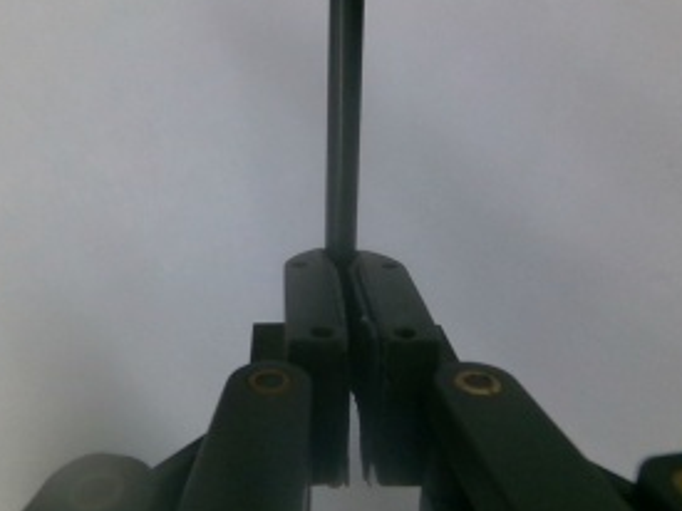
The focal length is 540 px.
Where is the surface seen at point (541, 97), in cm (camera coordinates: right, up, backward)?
(6.0, 4.7, -16.9)

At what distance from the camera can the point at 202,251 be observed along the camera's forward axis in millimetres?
164

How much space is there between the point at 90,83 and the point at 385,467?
0.167 m

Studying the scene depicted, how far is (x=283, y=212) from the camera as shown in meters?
0.165

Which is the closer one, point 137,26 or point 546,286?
point 546,286

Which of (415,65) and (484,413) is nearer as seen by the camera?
(484,413)

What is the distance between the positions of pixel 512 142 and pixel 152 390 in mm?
130

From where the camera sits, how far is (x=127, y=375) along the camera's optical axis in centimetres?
15.6

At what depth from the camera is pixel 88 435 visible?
15.3 centimetres

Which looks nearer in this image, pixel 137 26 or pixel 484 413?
pixel 484 413

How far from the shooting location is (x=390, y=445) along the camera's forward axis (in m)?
0.078

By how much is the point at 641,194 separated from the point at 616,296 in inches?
1.20

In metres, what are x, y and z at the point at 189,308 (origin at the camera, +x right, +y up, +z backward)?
(-0.046, -0.016, -0.160)

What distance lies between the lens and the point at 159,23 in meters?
0.186

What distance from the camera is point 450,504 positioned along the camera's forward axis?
0.227 ft

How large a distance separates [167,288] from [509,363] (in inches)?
3.99

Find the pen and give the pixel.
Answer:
(343, 107)

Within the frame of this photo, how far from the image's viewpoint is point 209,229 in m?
0.166
